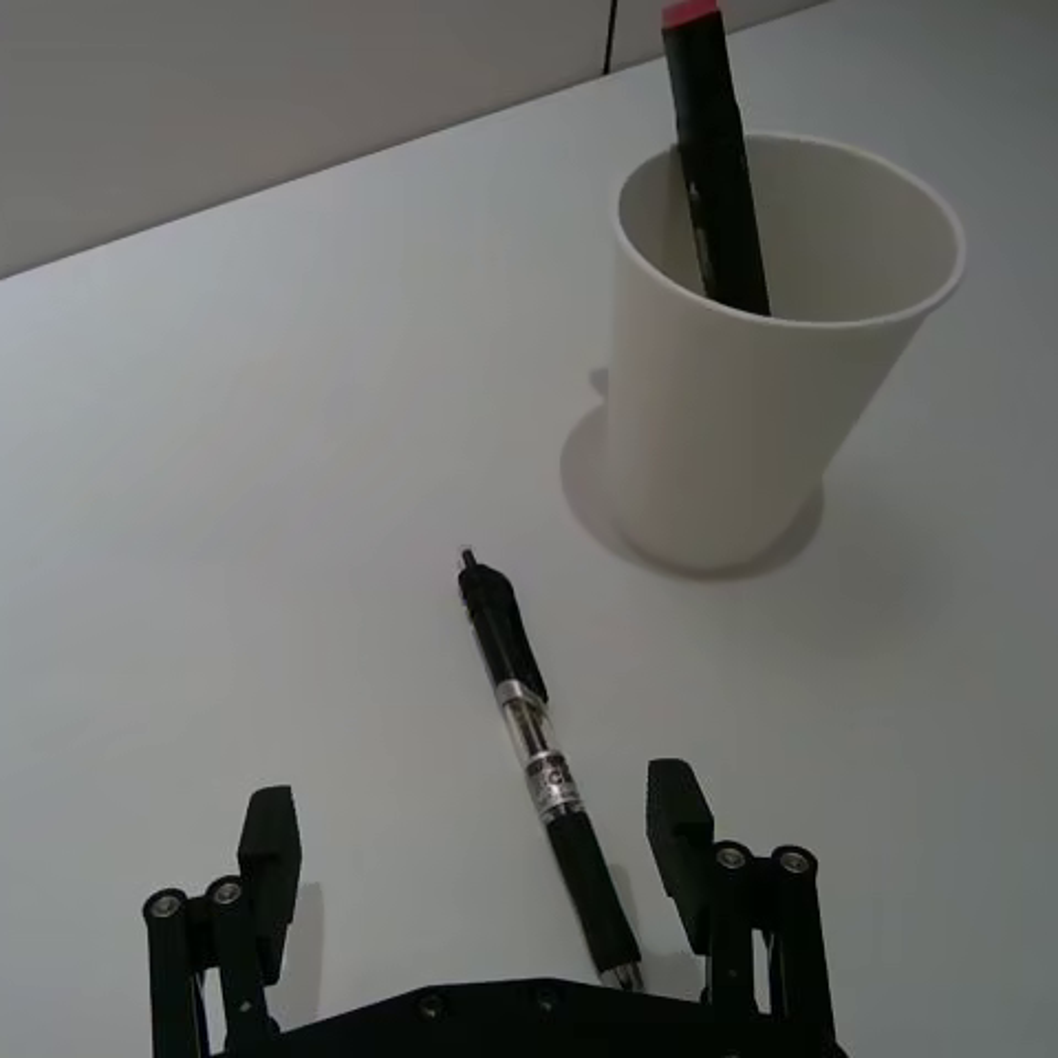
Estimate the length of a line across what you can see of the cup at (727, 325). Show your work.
Physical size ≈ 12.4 cm
Edges: (609, 496), (850, 148)
Apparent size = √((850 - 609)² + (496 - 148)²) = 423 px
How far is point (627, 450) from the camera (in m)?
0.272
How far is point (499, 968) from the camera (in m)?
0.224
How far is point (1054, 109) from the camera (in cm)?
49.0
